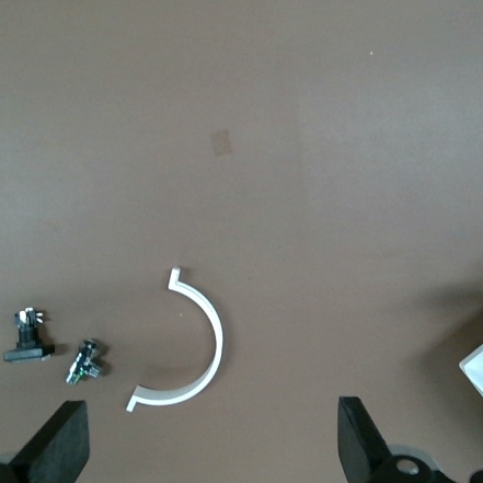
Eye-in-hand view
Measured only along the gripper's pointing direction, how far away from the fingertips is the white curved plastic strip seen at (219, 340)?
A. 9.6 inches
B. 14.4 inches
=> B
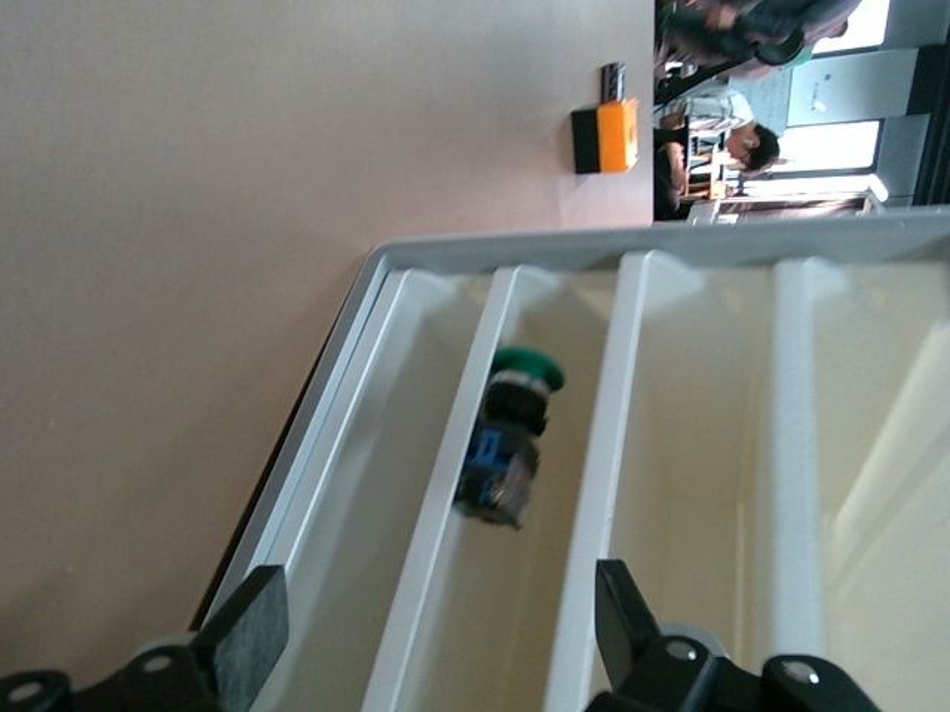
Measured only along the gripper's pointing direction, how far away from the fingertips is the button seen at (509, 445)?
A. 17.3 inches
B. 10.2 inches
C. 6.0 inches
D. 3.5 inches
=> D
